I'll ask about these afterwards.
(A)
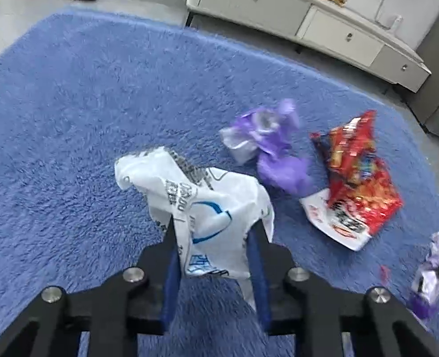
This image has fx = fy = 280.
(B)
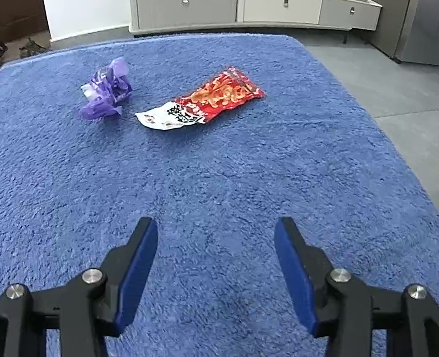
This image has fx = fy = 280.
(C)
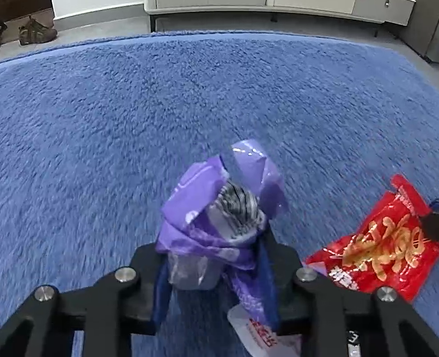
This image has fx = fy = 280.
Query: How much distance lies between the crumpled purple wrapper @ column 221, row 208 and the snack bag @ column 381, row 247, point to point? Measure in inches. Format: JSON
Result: {"result_in": 3.9}
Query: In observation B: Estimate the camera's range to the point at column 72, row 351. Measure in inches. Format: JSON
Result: {"result_in": 1.9}
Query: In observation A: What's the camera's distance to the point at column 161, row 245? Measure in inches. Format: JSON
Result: {"result_in": 3.7}
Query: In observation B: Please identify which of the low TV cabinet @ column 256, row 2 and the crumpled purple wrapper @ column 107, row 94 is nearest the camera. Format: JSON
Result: {"result": "crumpled purple wrapper"}
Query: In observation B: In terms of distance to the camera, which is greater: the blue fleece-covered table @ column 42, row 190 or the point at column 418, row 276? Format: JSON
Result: {"result": "blue fleece-covered table @ column 42, row 190"}
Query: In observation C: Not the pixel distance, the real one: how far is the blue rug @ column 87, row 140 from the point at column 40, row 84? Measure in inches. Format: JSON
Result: {"result_in": 4.3}
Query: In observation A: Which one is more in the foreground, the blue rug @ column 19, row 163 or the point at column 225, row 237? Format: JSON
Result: {"result": "point at column 225, row 237"}
